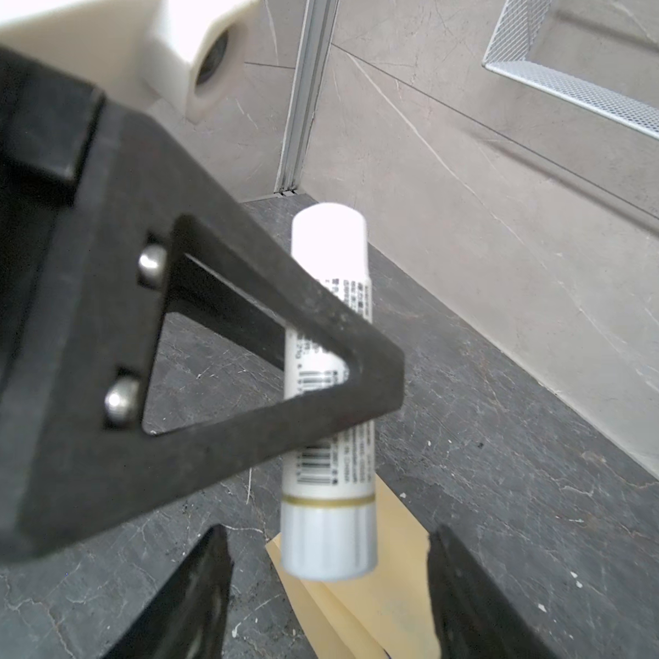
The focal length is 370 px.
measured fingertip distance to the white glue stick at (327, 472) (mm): 19
